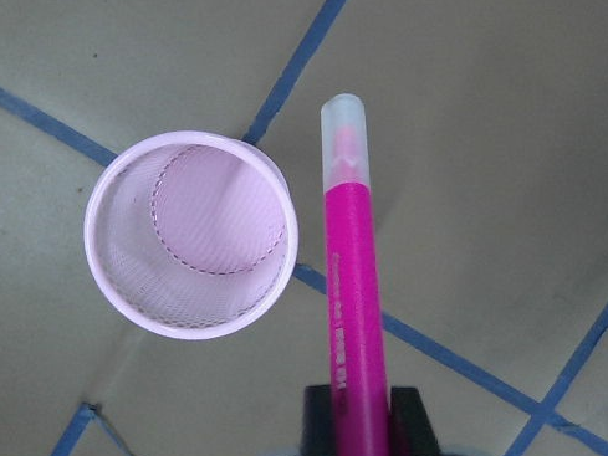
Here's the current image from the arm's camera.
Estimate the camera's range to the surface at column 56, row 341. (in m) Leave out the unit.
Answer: 0.353
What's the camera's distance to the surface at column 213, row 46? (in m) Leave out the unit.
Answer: 0.323
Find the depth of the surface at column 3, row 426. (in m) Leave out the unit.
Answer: 0.363
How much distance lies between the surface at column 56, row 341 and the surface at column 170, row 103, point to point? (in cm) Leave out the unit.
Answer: 15.9
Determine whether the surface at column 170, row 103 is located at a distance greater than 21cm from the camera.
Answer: Yes.
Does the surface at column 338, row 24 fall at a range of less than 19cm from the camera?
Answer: No.
